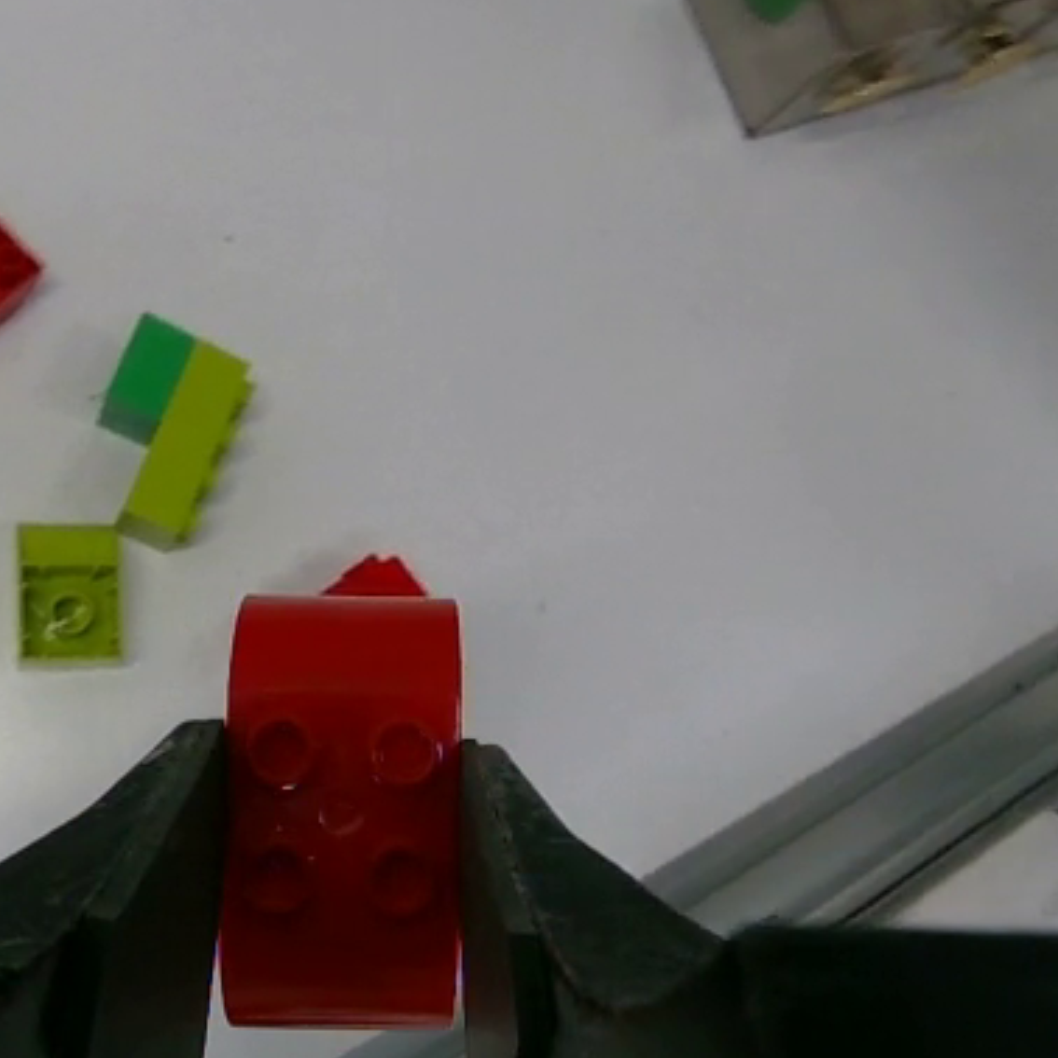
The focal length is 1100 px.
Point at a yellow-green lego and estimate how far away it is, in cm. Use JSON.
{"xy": [208, 401], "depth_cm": 35.5}
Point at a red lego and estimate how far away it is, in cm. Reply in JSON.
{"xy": [340, 933], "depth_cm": 14.5}
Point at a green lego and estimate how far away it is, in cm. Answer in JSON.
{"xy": [65, 558], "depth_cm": 34.5}
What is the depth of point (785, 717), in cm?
45.2
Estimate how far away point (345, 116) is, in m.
0.421
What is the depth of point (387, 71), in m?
0.430
